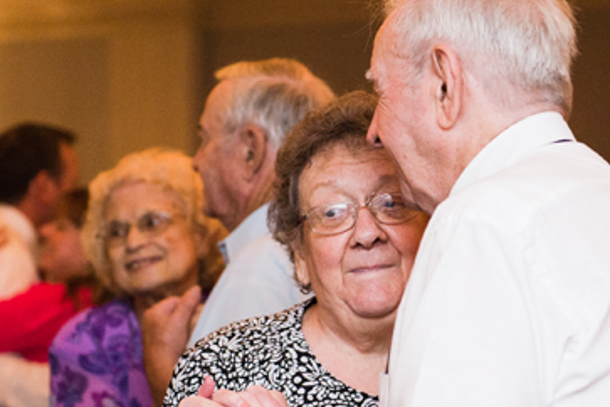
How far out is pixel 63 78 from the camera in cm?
1019

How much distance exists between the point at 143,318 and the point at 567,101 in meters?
1.26

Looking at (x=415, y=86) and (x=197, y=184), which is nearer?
(x=415, y=86)

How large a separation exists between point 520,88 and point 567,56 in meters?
0.08

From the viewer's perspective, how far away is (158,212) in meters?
3.03

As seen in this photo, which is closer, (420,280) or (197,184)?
(420,280)

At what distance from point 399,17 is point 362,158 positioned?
42 centimetres

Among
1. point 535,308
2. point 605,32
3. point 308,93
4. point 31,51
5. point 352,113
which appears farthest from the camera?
point 31,51

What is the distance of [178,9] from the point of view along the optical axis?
9.56 meters

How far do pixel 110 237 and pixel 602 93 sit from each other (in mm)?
6141

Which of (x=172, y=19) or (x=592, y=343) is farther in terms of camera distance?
(x=172, y=19)

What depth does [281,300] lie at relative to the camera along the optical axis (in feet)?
8.04

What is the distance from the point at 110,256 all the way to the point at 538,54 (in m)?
1.70

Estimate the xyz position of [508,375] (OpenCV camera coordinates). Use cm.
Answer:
(21, 18, 131)

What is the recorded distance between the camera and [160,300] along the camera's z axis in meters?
2.98

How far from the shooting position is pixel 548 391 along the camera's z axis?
1350mm

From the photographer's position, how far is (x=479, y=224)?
1.36 metres

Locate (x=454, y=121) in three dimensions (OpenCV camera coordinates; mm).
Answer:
(182, -99, 1538)

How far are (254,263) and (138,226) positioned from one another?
2.06ft

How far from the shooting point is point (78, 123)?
33.1ft

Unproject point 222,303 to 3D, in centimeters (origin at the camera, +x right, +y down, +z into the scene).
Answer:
(-16, 20, 247)

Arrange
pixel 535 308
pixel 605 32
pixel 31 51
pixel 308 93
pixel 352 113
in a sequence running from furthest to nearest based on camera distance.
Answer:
pixel 31 51
pixel 605 32
pixel 308 93
pixel 352 113
pixel 535 308

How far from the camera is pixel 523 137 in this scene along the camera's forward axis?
1508mm
